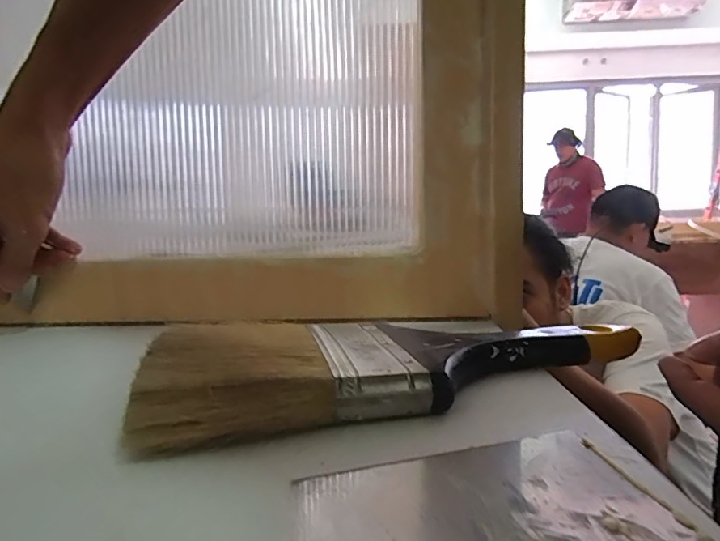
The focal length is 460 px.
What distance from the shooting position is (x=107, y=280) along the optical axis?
1.183ft

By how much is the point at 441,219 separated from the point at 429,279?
0.149 ft

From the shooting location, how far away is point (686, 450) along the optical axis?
0.824m

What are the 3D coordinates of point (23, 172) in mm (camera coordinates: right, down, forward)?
(-222, -65, 303)

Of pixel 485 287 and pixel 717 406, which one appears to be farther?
pixel 485 287

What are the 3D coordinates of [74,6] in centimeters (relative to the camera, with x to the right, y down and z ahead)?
(-17.3, -16.0, 27.8)

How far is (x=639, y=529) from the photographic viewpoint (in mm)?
110

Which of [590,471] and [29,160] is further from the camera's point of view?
[29,160]

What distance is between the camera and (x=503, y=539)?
109mm

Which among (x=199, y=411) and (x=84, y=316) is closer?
(x=199, y=411)

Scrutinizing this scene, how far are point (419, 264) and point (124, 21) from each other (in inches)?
10.10

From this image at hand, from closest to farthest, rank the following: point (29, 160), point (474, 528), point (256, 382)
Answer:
point (474, 528), point (256, 382), point (29, 160)

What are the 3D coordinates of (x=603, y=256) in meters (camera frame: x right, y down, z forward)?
(0.706, -0.041, 1.334)

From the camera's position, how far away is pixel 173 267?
1.195ft

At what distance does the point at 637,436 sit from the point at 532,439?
1.545 ft

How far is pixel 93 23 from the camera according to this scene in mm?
285

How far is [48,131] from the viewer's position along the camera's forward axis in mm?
301

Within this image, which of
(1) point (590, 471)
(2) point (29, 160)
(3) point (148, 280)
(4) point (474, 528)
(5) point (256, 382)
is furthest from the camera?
(3) point (148, 280)

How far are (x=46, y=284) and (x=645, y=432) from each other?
2.077 ft

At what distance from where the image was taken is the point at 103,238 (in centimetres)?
66.9

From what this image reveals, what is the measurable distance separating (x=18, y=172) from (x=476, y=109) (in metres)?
0.317

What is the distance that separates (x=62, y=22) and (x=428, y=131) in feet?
0.802

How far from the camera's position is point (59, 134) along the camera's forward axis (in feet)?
1.007
